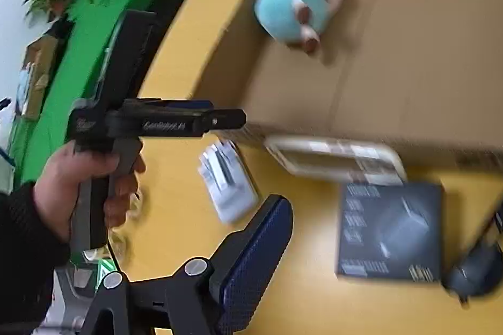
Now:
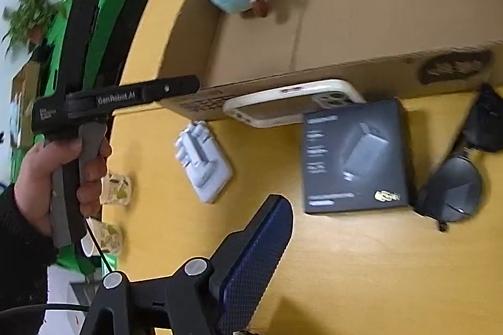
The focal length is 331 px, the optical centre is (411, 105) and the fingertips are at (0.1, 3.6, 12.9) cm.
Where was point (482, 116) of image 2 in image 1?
out of view
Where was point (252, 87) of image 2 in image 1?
[295, 132]
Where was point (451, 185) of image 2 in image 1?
[478, 266]
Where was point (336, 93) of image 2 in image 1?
[380, 161]
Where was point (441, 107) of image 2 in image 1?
[476, 188]
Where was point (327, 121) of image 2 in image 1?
[370, 197]
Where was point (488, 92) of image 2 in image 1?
out of view
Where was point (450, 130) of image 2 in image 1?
[482, 212]
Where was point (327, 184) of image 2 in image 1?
[362, 253]
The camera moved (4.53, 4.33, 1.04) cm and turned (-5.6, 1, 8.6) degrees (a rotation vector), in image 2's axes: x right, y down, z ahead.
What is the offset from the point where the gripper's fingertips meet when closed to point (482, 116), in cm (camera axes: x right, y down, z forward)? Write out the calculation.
In image 1: out of view, so can't triangulate
Estimated depth ~ 30.8 cm
Right of the camera = (x - centre x) * depth / focal length = (482 - 411) * 30.8 / 331 = 6.6 cm
Down from the camera = (y - centre y) * depth / focal length = (116 - 105) * 30.8 / 331 = 1.0 cm
Offset = (right, down, depth) - fingertips = (6.6, 1.0, 30.8) - (0.1, 3.6, 12.9) = (6.5, -2.6, 17.9) cm
Between the fingers? no
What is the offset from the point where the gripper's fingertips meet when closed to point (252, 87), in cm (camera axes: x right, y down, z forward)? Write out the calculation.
In image 1: (295, 132)
Lens distortion: too large to triangulate
Estimated depth ~ 29.9 cm
Right of the camera ~ -15.7 cm
Down from the camera ~ -1.8 cm
Offset = (right, down, depth) - fingertips = (-15.7, -1.8, 29.9) - (0.1, 3.6, 12.9) = (-15.8, -5.4, 17.0) cm
Between the fingers? no
